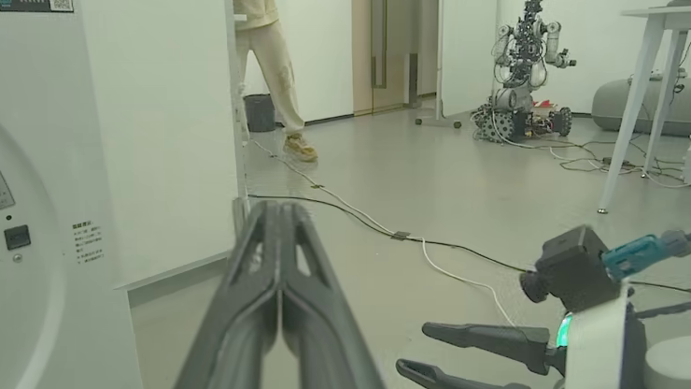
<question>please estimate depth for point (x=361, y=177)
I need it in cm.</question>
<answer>Looks like 225.1 centimetres.</answer>
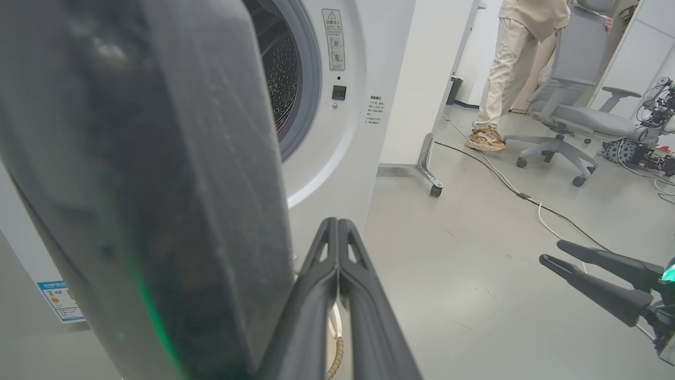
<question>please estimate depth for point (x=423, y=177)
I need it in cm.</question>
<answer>Looks like 131.9 centimetres.</answer>
